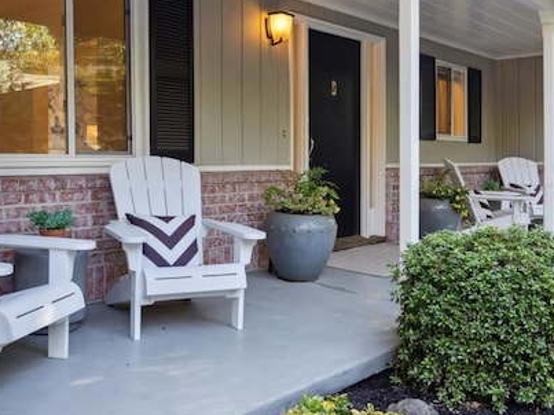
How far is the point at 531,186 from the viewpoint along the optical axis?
7.92 metres

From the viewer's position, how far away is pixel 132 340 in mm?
3147

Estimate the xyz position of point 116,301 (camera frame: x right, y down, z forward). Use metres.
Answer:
(-0.90, 0.52, 3.47)

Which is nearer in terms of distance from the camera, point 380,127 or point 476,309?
point 476,309

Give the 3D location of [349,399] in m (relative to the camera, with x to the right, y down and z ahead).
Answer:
(0.32, 0.83, 2.74)

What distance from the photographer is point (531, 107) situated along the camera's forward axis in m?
8.40

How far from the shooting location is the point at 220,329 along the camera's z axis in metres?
3.37

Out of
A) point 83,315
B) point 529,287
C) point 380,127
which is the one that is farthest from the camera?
point 380,127

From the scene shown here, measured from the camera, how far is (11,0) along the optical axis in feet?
11.8

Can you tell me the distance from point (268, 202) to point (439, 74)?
386 centimetres

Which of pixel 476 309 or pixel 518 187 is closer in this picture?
pixel 476 309

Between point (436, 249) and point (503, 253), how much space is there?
0.99 feet

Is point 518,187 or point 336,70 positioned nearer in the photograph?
point 336,70

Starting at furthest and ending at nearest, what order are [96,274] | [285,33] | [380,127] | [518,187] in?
[518,187] > [380,127] > [285,33] > [96,274]

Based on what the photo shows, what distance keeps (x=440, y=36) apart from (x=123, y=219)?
16.3ft

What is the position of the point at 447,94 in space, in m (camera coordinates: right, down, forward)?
(2.15, -1.43, 7.77)

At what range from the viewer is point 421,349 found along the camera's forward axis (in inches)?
114

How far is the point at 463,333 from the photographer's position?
274cm

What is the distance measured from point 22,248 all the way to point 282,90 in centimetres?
290

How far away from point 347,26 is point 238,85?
5.43 feet

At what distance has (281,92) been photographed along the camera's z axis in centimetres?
523

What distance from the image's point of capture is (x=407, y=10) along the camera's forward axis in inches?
140

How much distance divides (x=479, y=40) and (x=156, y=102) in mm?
4819
